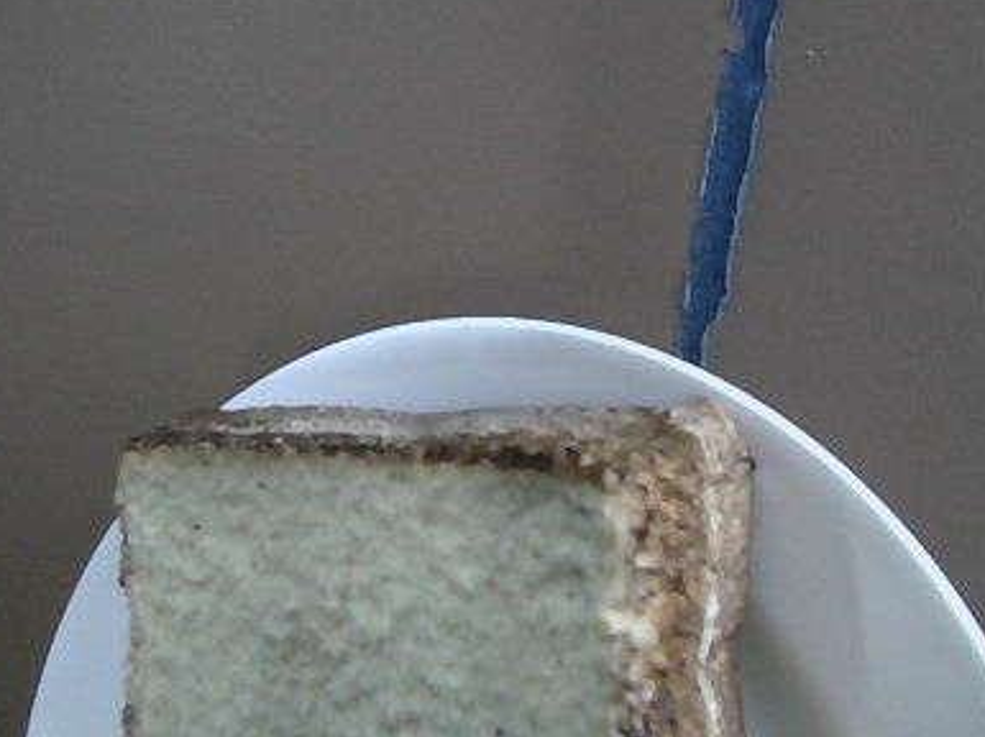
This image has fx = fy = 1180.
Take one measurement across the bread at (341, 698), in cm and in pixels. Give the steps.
Actual size ≈ 9.1 cm
Edges: (128, 701), (735, 694)
Size in pixels = sqrt((735 - 128)^2 + (701 - 694)^2) = 607 px
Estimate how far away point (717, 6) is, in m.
0.237
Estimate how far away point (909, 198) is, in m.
0.215
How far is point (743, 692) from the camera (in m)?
0.199
